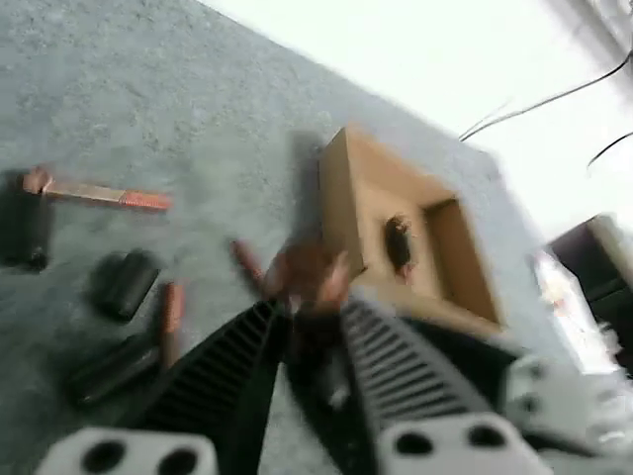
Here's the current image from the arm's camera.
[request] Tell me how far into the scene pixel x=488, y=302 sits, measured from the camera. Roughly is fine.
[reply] Pixel x=488, y=302 sits about 38 centimetres away.
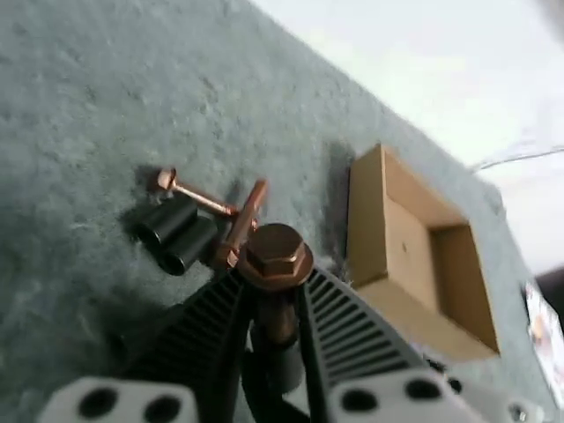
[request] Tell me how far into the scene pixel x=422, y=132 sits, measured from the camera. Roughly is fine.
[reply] Pixel x=422, y=132 sits about 62 centimetres away.
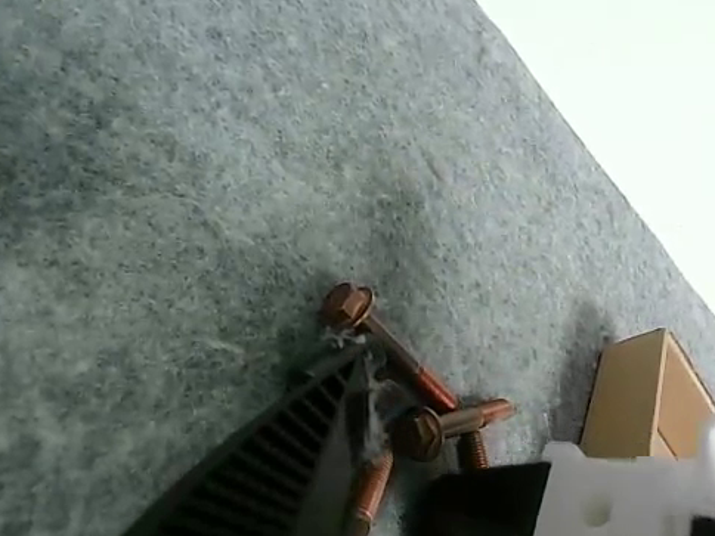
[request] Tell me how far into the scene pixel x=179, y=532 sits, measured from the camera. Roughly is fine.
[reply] Pixel x=179, y=532 sits about 9 centimetres away.
